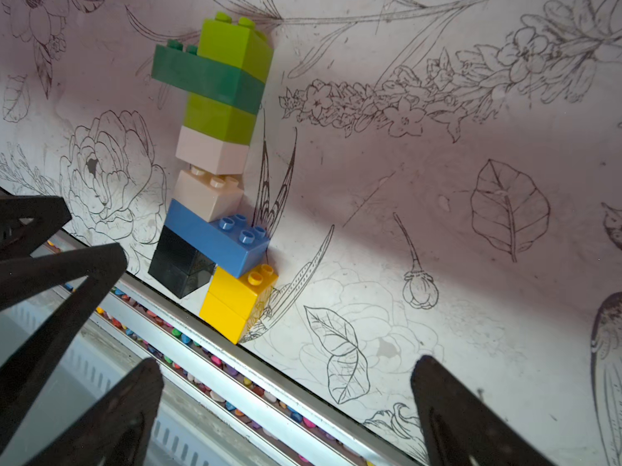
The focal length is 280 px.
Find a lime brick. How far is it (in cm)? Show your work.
Position in the image: (236, 45)
Edges: (202, 28), (272, 57)
Apparent size = √((272 − 202)² + (57 − 28)²) = 76 px
True size ≈ 4.3 cm
Depth = focal length × true size / apparent size = 280 × 4.3 / 76 = 15.8 cm
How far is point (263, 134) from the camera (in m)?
0.189
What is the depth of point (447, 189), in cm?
15.3
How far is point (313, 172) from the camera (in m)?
0.179
